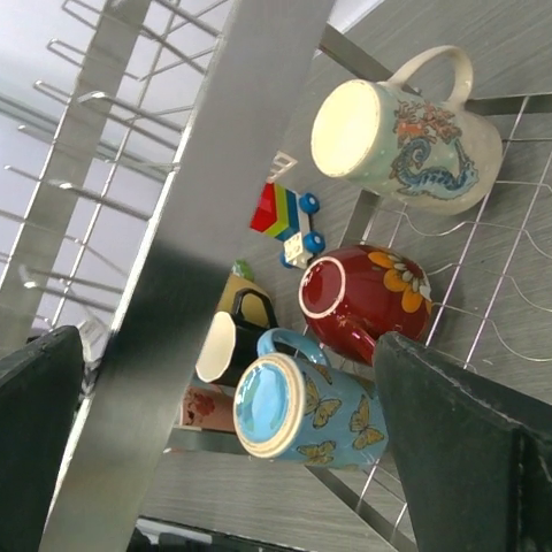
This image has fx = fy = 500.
Which way, leftward or rightward in the camera's view, must the cup located at (x=227, y=355) be slid to knock into the red mug located at (x=366, y=292)?
=> Rightward
Relative to the gripper, which way, left or right in the camera view, is the red mug located at (x=366, y=292)'s sideways misalignment?
=> Right
Is the cream mug located at (x=396, y=143) inside a full-height crop that spans from the image's left edge to the gripper?
=> No
Would sliding the cup located at (x=227, y=355) rightward in the image start closing the horizontal gap to the cream mug located at (x=396, y=143)?
=> Yes
With depth measured from the camera, does `depth(the cream mug located at (x=396, y=143)) > depth(the cup located at (x=227, y=355))` hold?
=> No
If you scatter-plot the objects' pixel coordinates on matplotlib's default y-up axes without inverting them, which of the cream mug located at (x=396, y=143) or the red mug located at (x=366, y=292) is plotted lower?
=> The cream mug
